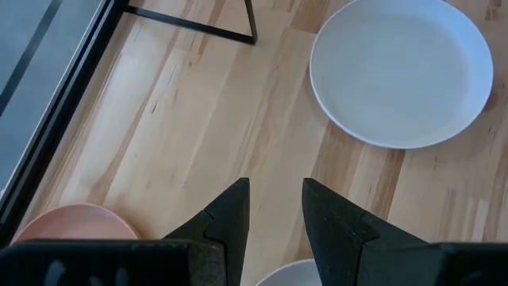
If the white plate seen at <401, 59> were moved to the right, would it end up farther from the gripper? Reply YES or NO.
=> YES
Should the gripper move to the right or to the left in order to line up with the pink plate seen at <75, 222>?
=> left
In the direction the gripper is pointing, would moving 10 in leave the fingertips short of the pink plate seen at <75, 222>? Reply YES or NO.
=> NO
